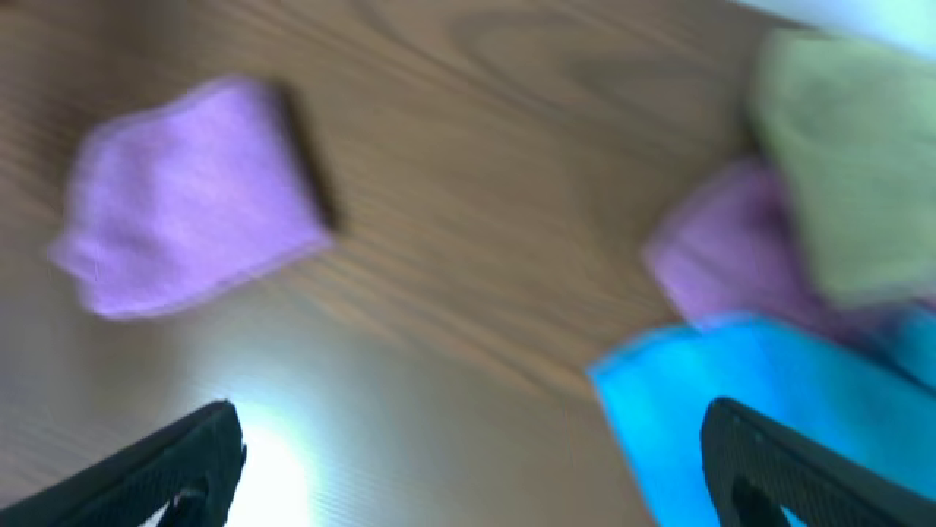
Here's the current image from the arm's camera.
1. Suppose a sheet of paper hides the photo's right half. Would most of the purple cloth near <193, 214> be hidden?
no
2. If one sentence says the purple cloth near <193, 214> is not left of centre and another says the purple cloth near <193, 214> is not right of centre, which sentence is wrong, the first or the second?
the first
